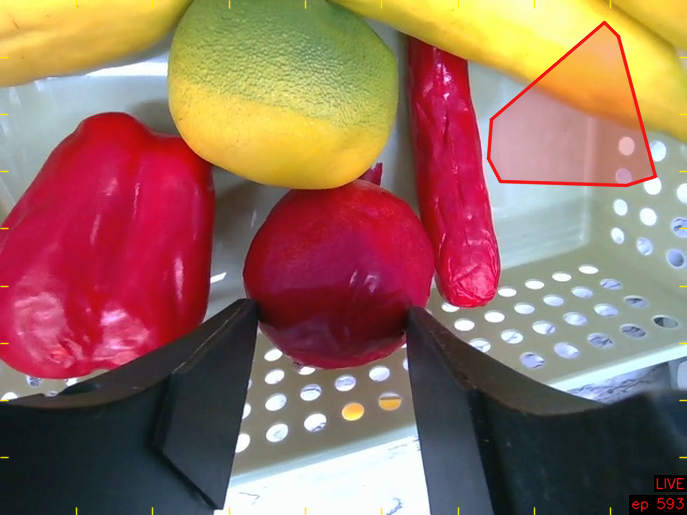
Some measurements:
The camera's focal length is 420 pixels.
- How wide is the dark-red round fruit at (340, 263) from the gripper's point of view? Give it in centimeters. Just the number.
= 6.2
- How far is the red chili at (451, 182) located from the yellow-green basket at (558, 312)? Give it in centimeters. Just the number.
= 7.8
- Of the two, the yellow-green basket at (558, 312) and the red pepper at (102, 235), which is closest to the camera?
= red pepper
